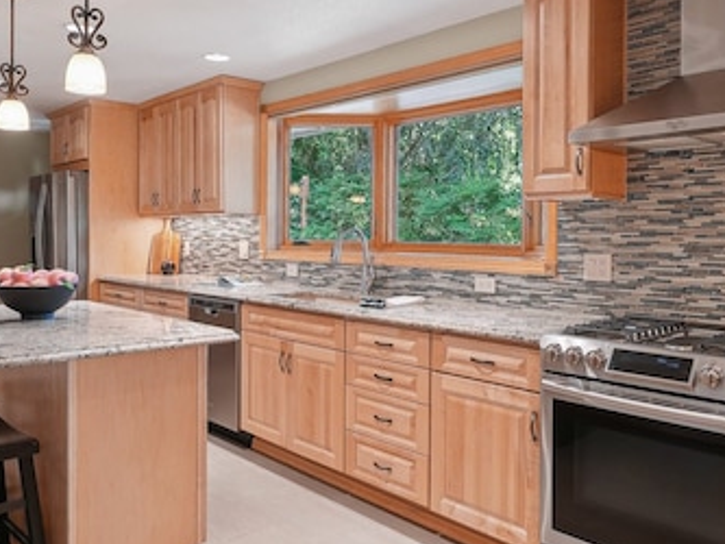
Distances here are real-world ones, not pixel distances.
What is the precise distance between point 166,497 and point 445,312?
1.41 metres

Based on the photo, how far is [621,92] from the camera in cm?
278

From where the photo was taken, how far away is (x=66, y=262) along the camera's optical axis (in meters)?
5.49

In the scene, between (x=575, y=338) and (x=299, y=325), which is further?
(x=299, y=325)

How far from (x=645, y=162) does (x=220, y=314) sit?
7.93 ft

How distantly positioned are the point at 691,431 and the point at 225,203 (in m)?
3.33

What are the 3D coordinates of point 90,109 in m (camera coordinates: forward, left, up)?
(5.45, 2.21, 1.32)

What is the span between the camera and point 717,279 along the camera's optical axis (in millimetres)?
2583

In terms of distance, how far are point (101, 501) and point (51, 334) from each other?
0.57 metres

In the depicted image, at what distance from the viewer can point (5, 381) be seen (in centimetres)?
271

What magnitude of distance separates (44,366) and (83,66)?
1031 millimetres

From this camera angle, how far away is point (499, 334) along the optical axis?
252cm

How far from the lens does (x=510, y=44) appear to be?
10.4 feet

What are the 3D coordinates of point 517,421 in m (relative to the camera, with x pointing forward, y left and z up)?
(2.54, -0.57, -0.55)

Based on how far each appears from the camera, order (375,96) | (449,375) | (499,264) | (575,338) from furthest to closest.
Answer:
1. (375,96)
2. (499,264)
3. (449,375)
4. (575,338)

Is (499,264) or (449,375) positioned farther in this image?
(499,264)

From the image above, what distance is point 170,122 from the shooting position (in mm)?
5161

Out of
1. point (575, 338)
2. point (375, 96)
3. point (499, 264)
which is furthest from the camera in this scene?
point (375, 96)

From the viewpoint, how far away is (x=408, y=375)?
294 cm

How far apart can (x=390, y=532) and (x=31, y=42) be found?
327cm

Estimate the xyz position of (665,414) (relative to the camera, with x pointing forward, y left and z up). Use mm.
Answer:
(2069, -906, -425)

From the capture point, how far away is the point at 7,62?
13.9 feet

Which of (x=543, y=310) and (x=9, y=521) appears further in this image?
(x=543, y=310)
